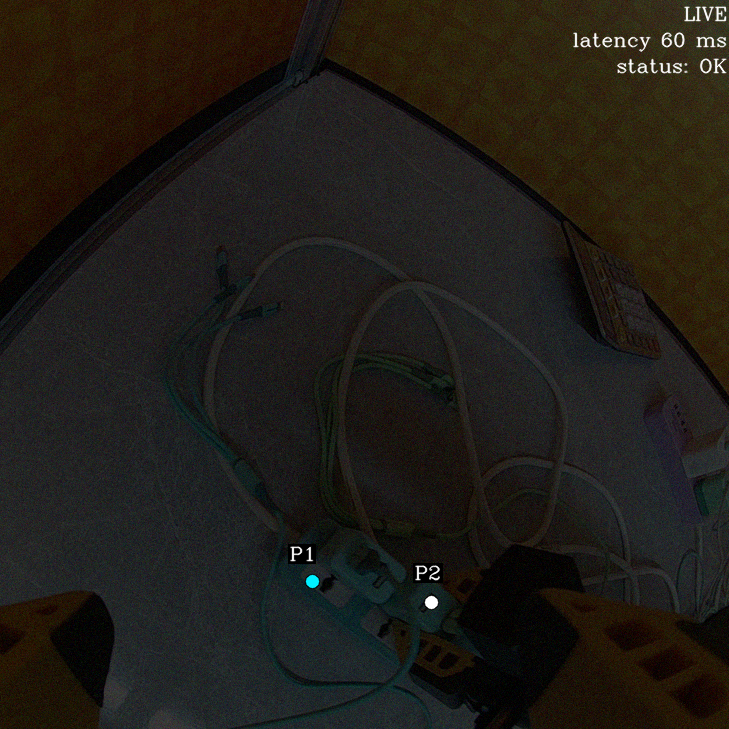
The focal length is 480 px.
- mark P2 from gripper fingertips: 17.5 cm
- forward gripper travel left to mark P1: 12.4 cm
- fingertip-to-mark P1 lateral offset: Right: 1.6 cm
